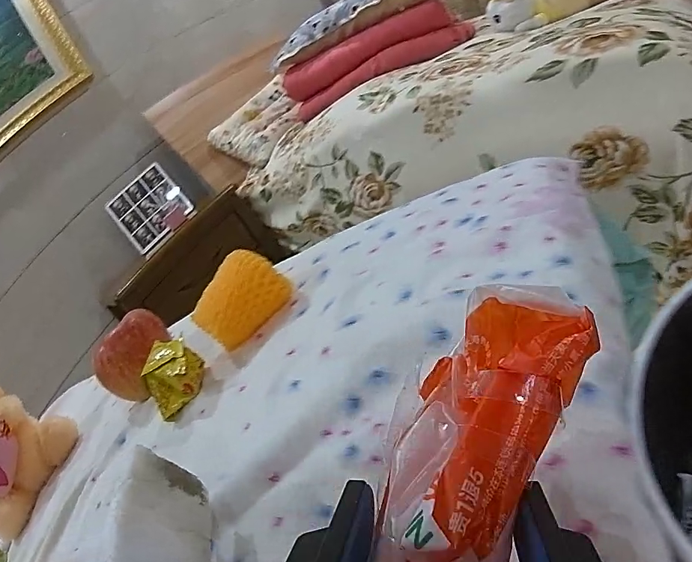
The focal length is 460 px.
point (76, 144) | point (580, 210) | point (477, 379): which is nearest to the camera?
point (477, 379)

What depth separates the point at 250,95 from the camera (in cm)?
176.2

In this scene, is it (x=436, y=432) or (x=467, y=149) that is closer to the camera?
(x=436, y=432)

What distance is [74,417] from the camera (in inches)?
23.24

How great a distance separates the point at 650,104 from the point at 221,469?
768 mm

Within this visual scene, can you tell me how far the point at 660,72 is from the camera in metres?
0.57

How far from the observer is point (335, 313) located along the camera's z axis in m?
0.32

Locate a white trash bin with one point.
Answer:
(654, 460)

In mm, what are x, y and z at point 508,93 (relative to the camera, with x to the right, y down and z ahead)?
(284, -371, 792)

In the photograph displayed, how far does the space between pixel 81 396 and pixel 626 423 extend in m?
0.74

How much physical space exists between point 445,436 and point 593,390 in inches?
3.39

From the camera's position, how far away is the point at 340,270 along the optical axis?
36.9cm

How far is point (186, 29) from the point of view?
173.0 cm

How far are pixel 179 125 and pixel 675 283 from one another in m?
1.64

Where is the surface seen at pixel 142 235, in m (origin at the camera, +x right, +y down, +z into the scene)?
(-0.706, -0.183, 1.490)

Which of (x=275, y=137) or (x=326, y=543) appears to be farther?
(x=275, y=137)

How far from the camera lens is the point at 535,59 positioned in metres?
0.76

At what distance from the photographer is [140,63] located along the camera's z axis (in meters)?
1.61
